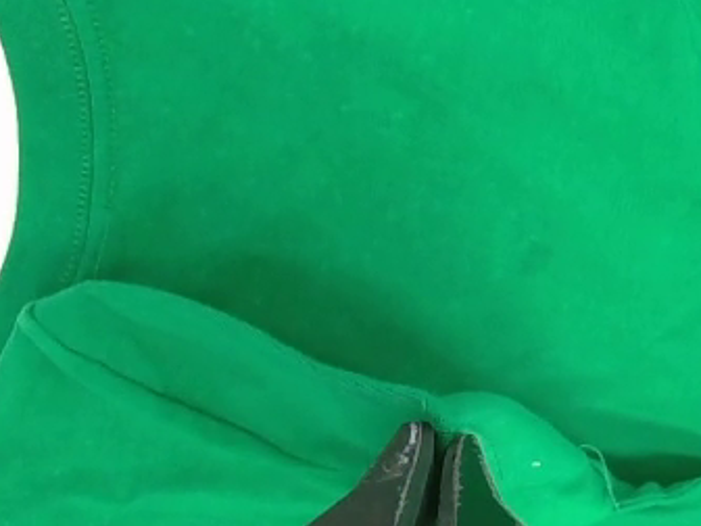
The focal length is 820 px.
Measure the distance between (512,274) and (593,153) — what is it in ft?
0.179

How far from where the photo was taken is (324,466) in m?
0.286

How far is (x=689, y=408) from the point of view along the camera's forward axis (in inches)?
13.52

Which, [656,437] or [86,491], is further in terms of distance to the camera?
[656,437]

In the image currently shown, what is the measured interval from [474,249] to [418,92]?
0.195ft

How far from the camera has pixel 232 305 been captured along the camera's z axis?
287 mm

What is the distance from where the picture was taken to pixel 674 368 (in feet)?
1.103

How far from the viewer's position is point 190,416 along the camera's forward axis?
28.1 centimetres

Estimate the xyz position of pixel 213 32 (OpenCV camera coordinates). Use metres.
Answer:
(-0.040, -0.069, 0.264)

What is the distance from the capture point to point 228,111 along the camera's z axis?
27.1 centimetres

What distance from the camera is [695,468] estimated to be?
352 mm

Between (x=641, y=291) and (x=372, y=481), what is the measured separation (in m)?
0.242

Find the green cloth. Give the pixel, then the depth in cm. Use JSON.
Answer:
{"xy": [533, 159], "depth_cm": 30.0}

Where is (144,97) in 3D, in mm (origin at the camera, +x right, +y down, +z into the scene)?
(-61, -49, 264)

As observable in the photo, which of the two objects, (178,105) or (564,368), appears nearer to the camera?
(178,105)

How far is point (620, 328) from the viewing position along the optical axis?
324mm

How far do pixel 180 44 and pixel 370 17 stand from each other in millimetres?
60

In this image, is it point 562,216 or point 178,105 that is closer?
point 178,105
